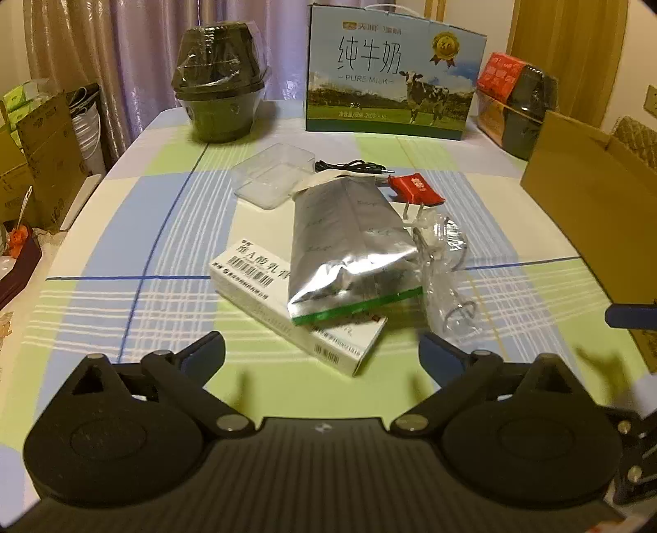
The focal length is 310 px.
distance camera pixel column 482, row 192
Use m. 0.36 m
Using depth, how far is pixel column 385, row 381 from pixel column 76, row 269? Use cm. 29 cm
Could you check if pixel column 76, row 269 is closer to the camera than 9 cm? no
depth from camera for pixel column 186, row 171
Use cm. 35 cm
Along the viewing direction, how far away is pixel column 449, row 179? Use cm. 37 cm
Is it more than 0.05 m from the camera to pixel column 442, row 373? yes
